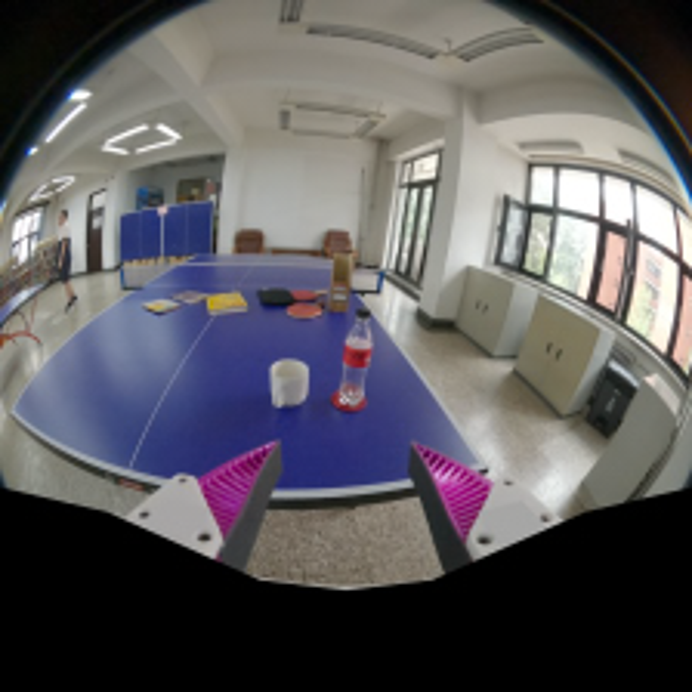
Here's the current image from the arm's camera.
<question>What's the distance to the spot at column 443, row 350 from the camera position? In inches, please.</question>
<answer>~114.9 inches.</answer>
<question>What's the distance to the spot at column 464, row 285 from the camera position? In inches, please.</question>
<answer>~131.4 inches.</answer>
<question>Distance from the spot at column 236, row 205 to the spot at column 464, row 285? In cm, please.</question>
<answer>~529.4 centimeters.</answer>
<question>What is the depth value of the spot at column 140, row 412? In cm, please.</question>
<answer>~49.8 centimeters.</answer>
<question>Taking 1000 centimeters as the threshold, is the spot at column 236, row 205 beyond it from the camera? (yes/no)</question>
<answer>No.</answer>
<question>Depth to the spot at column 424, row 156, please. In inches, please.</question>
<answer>~172.4 inches.</answer>
